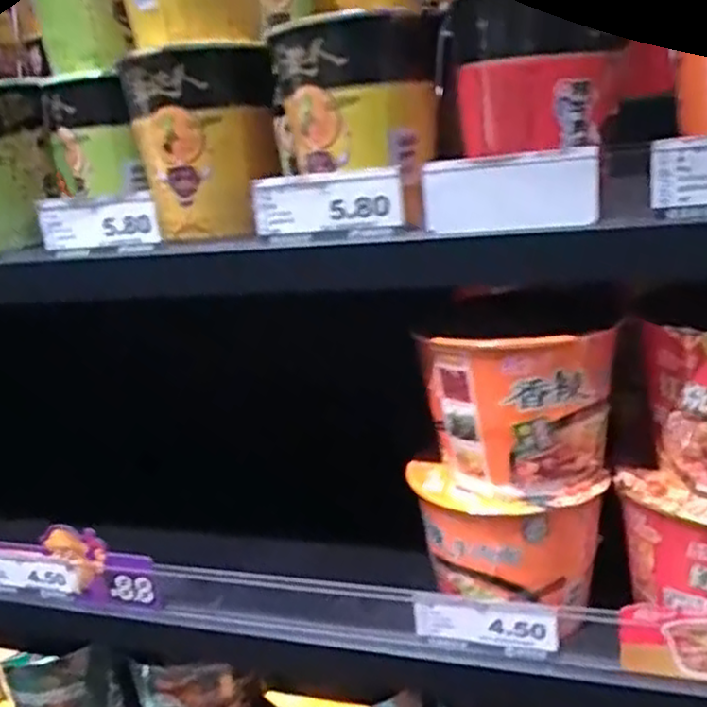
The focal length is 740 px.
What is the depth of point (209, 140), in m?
0.43
